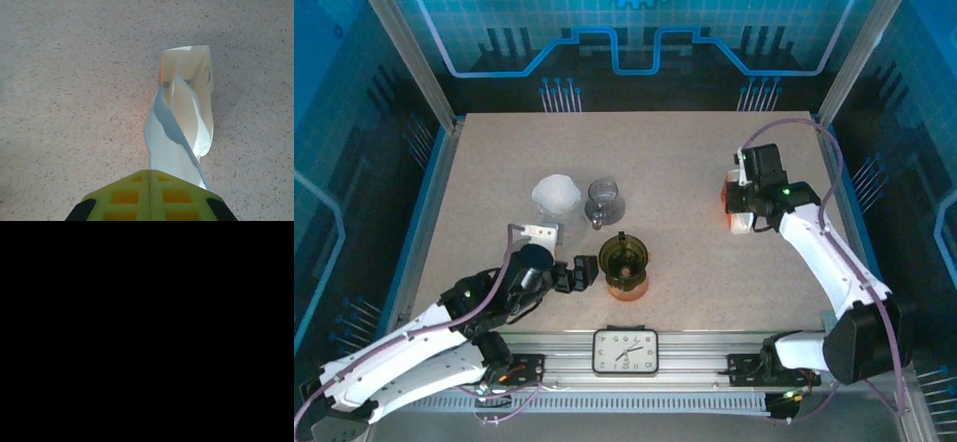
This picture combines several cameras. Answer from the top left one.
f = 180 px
Tell me if pixel x=119, y=150 is beyond 67 centimeters from the camera.
Answer: no
what depth is pixel x=58, y=93 at
Measure in cm. Round it.
Answer: 29 centimeters
Is pixel x=120, y=144 nearer the camera than pixel x=214, y=21 is?
Answer: yes
Roughly how far is pixel x=214, y=21 from pixel x=149, y=77 in the actual scene in cm? Round it.
Answer: 16 centimeters
Report the depth value at pixel x=280, y=61. Measure in cm. Round it.
Answer: 30 centimeters
What is the distance between pixel x=58, y=93 and pixel x=119, y=150, measured point to point in cm? Round it.
Answer: 14 centimeters
